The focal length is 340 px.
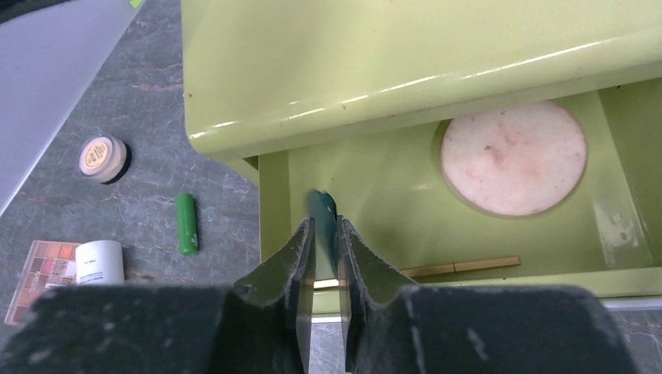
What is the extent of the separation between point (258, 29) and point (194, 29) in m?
0.042

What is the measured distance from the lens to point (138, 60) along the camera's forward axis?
1.638ft

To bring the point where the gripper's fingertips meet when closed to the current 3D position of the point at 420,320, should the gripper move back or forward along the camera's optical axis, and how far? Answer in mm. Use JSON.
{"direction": "back", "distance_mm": 117}

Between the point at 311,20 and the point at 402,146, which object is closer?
the point at 311,20

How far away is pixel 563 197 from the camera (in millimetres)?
208

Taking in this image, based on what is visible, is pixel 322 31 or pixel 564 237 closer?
pixel 322 31

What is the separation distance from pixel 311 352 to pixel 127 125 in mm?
388

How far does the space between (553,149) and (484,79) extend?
0.323 feet

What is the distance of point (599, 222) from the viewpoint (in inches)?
8.29

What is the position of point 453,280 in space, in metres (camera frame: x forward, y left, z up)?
(0.218, -0.081, -0.060)

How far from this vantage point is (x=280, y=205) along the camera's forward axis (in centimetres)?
24.8

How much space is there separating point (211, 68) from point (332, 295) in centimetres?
14.5

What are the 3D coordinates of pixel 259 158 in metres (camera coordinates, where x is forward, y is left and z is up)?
(0.223, 0.046, 0.020)

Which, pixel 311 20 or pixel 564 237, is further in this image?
pixel 564 237

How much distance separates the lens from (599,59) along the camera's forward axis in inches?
5.75

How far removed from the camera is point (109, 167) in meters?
0.419

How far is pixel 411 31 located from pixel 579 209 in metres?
0.159

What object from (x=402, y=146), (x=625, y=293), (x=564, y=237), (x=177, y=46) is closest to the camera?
(x=625, y=293)

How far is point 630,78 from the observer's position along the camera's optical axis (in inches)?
6.25

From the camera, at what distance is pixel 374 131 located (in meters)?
0.189

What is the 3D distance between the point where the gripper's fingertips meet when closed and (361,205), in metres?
0.107

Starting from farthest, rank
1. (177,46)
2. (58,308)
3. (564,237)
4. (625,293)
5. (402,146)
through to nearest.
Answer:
(177,46), (402,146), (564,237), (625,293), (58,308)

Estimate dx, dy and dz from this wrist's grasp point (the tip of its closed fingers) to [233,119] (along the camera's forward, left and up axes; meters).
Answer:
(0.033, 0.050, 0.054)

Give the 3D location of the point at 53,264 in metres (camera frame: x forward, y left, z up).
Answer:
(0.412, 0.340, -0.094)

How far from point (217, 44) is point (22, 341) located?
192 mm

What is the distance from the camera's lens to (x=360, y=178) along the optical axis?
25.9 cm

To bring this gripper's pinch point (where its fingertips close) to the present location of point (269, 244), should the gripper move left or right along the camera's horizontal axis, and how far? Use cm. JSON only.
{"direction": "left", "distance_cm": 3.7}
